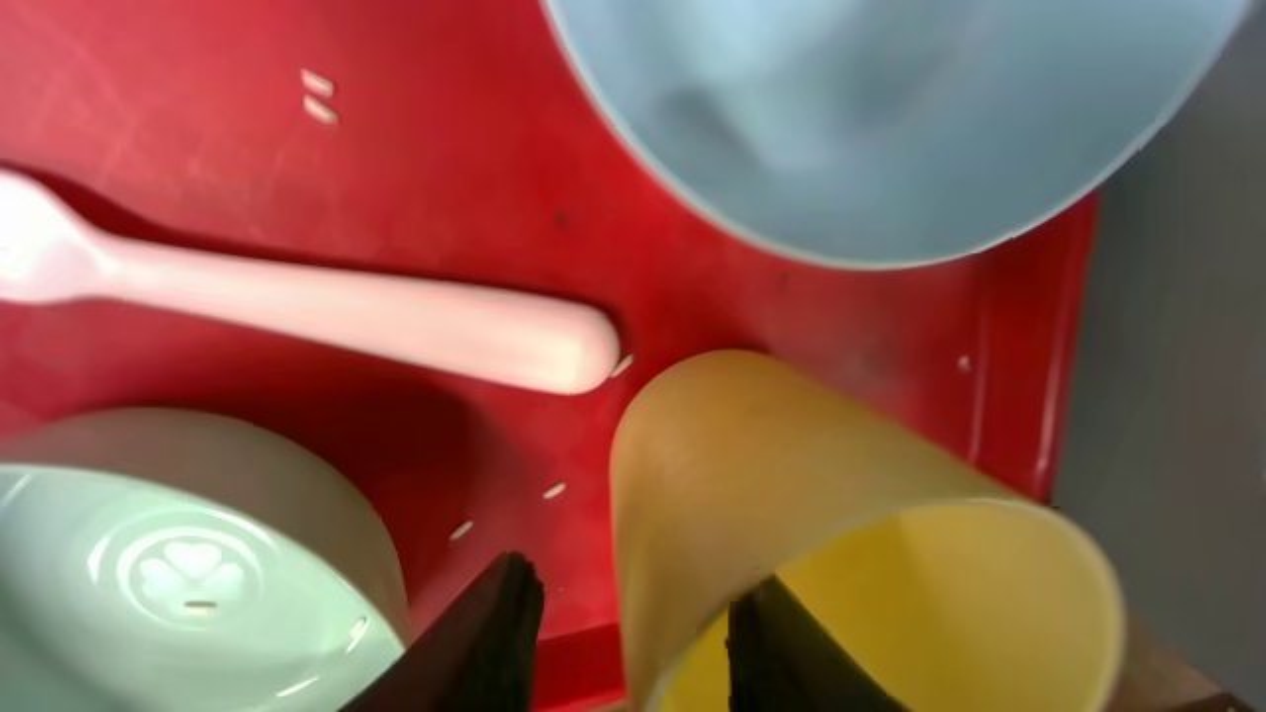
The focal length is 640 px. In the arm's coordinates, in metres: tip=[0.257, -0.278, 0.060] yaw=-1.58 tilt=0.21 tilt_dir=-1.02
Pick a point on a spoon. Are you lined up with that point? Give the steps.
Spoon: pixel (357, 317)
Where the gripper would land: (627, 585)
Gap right in the picture ≈ -0.047 m
Gap up in the picture ≈ 0.026 m
Picture right, in the arm's axes = (cos(yaw), sin(yaw)) = (cos(-1.58), sin(-1.58)) = (-0.009, -1.000)
Picture up, in the arm's axes = (-sin(yaw), cos(yaw)) = (1.000, -0.009)
Move = gap right × picture right + gap up × picture up = -0.047 × (-0.009, -1.000) + 0.026 × (1.000, -0.009) = (0.026, 0.047) m
New position = tip + move = (0.257, -0.278) + (0.026, 0.047) = (0.283, -0.231) m
Length of the move = √(0.026² + 0.047²) = 0.054 m
Lined up (within 0.02 m)? 0.054 ≥ 0.02, so no
